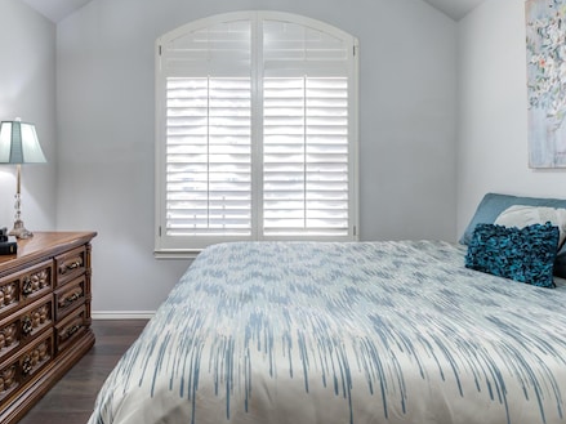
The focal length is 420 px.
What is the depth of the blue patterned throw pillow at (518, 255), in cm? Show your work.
Opposite edges: (465, 255), (556, 255)
True span: about 37.5 cm
Apparent span = 556 - 465 = 91 px
Depth = focal length * true span / apparent span = 420 * 37.5 / 91 = 173.1 cm
